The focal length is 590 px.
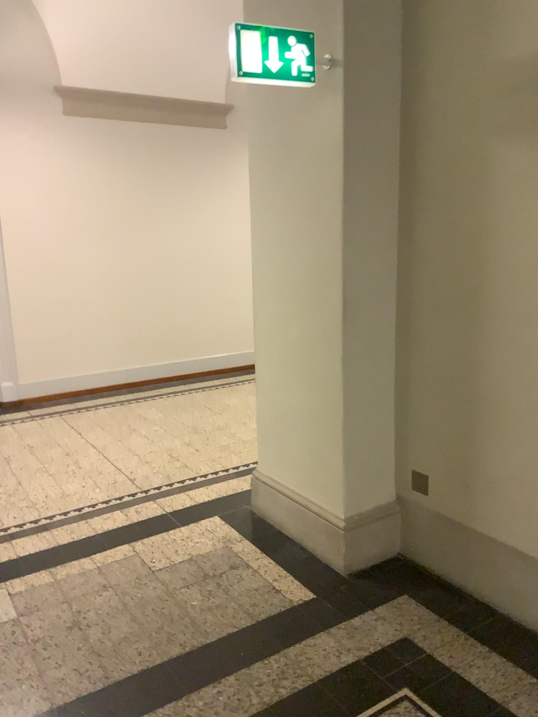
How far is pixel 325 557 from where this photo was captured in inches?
112

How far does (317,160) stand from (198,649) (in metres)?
2.06

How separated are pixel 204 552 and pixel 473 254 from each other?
1.89m

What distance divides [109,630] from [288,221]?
196 cm

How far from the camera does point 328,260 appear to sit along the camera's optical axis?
104 inches

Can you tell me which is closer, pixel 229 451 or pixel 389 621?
pixel 389 621

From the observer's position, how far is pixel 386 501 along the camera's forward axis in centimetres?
289

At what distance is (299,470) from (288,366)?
1.77 feet

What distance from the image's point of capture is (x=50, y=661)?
2201 mm

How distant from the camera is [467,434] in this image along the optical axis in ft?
8.27

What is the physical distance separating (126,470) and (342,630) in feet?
6.96

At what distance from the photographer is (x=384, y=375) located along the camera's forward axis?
276 centimetres

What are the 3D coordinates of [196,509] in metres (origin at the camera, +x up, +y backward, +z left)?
(-0.92, -3.43, 0.41)

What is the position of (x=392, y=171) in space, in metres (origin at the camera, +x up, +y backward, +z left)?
(0.79, -2.59, -0.54)

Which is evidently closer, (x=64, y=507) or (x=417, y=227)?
(x=417, y=227)

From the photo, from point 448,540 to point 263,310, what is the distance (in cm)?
141

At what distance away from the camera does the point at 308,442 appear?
2.95m

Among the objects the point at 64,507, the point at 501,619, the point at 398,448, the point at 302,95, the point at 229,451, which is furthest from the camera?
the point at 229,451

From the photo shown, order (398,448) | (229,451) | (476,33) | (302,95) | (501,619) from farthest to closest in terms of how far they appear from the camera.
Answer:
(229,451) → (398,448) → (302,95) → (501,619) → (476,33)

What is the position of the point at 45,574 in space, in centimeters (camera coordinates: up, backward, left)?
(-106, -281, 106)

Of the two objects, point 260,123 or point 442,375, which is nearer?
point 442,375

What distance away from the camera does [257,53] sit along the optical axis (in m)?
2.32

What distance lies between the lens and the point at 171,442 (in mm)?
4484
